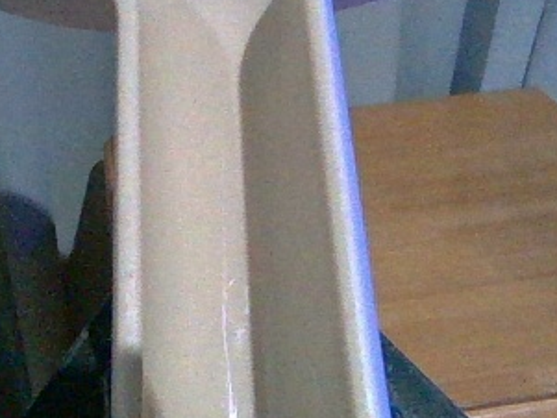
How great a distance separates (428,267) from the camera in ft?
2.056

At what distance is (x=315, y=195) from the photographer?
0.282 feet

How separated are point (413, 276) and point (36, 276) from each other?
0.420 m

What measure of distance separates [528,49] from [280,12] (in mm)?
803

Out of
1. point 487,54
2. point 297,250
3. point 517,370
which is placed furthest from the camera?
point 487,54

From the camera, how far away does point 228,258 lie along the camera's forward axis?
98 millimetres

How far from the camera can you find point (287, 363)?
8.6 centimetres

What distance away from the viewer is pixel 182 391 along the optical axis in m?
0.083

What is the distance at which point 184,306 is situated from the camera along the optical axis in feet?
0.290

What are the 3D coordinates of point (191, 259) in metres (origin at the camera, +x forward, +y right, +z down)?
(0.093, -0.011, 0.006)

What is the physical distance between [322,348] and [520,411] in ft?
1.580

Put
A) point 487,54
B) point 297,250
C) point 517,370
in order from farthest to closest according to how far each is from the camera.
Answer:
point 487,54 > point 517,370 > point 297,250

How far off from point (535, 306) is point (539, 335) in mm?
31

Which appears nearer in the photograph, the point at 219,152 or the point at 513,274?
the point at 219,152

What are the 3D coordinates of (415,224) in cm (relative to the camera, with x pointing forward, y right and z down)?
(67.2, 11.6, 1.3)

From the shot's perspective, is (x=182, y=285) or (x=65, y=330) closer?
(x=182, y=285)

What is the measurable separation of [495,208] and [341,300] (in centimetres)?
64.1

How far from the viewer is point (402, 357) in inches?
3.82

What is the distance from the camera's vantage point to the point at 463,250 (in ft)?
2.110

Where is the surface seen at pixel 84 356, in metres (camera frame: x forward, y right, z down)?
(0.085, -0.023, 0.017)

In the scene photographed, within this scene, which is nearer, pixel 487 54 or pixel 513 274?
pixel 513 274

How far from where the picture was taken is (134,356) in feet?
0.248
